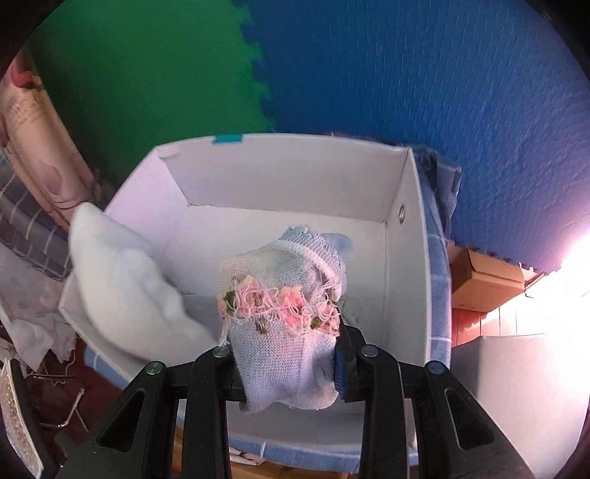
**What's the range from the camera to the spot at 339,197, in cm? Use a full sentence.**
Relative to the camera, the spot at 339,197 sits at a depth of 25.7 centimetres.

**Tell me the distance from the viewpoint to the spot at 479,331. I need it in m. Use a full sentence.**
From the lens, the spot at 479,331 is about 0.635 metres away.

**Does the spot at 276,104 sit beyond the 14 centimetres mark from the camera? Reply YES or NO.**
YES

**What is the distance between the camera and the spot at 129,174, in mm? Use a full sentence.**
From where the picture was taken, the spot at 129,174 is about 601 millimetres away.

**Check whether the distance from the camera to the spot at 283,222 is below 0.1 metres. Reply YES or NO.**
NO

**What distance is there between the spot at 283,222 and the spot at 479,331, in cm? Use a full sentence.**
The distance from the spot at 283,222 to the spot at 479,331 is 90.3 centimetres.

